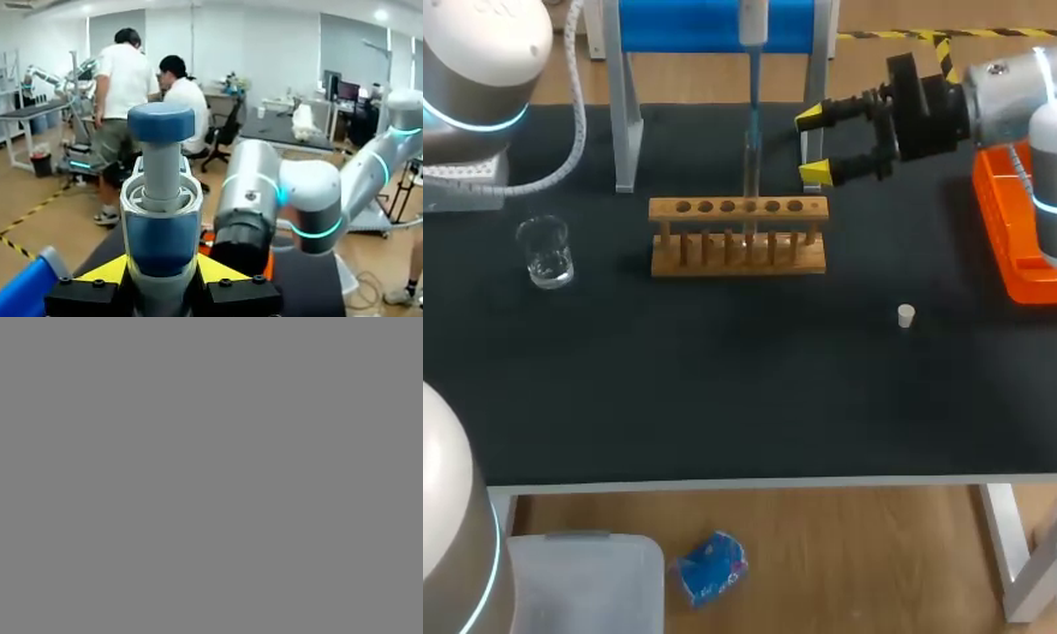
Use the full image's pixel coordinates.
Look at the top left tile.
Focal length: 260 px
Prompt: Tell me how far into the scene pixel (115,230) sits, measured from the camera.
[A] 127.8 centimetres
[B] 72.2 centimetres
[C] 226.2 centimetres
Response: B

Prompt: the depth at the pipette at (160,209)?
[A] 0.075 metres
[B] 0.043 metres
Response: A

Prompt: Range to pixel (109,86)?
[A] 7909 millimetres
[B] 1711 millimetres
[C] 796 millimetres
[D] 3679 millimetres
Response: B

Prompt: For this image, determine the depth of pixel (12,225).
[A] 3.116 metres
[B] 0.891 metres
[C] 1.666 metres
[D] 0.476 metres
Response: C

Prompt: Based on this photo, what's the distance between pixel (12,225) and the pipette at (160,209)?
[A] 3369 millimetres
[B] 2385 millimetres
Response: B

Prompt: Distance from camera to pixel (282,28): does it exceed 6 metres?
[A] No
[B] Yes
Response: A

